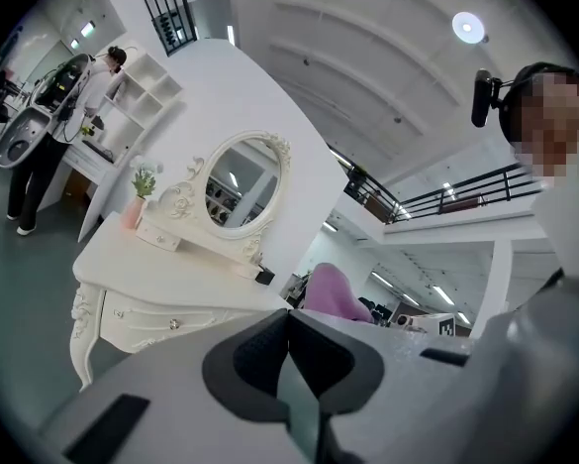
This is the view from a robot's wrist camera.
> which is nearer, point column 413, row 232 or point column 394, row 158
point column 413, row 232
> which is nearer, point column 375, row 228 or point column 321, row 117
point column 375, row 228
> which is nearer, point column 283, row 150 or point column 394, row 280
point column 283, row 150
